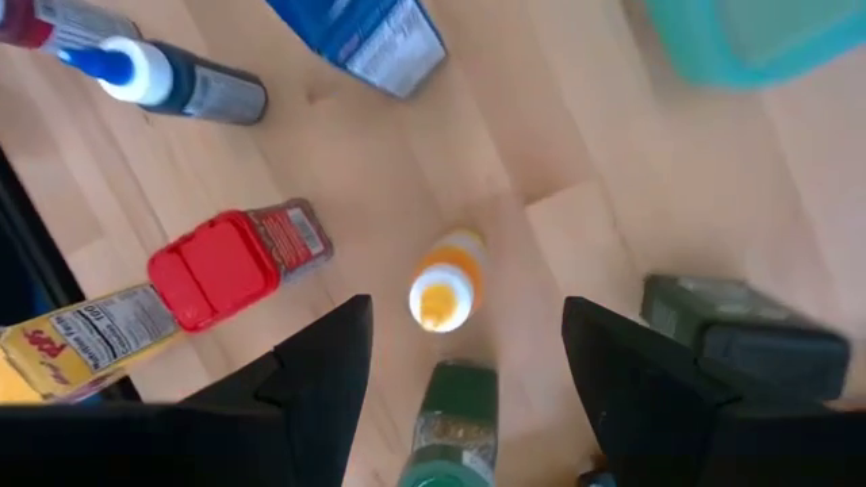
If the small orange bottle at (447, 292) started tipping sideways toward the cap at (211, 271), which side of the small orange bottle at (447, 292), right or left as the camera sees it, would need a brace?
Left.
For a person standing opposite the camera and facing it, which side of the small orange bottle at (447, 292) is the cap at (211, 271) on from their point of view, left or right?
Right.
